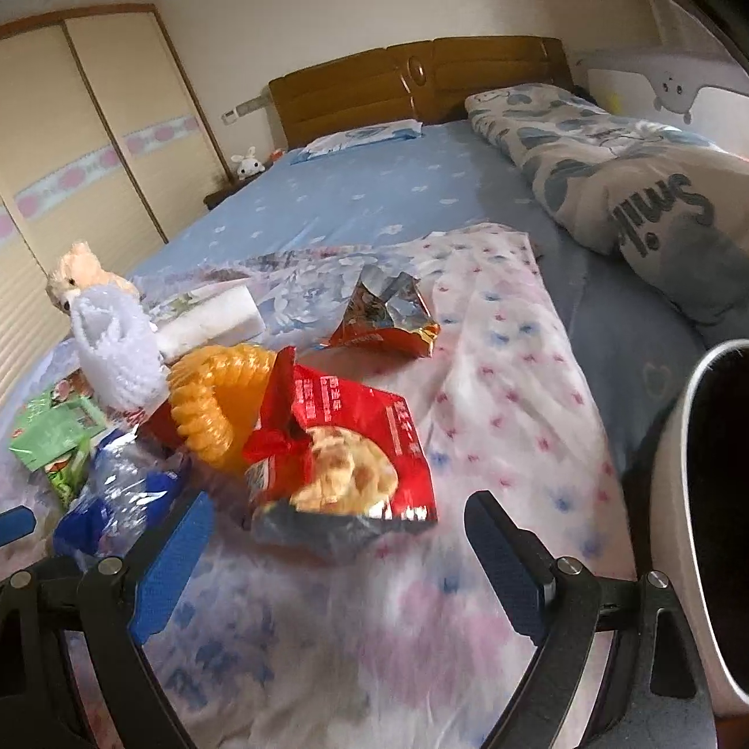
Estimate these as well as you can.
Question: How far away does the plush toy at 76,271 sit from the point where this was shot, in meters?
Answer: About 0.47 m from the camera.

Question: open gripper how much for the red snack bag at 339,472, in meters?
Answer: Something like 0.07 m.

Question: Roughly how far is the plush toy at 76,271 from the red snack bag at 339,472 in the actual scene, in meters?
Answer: It comes to 0.62 m.

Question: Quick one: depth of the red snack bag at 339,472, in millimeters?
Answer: The red snack bag at 339,472 sits about 121 mm away.

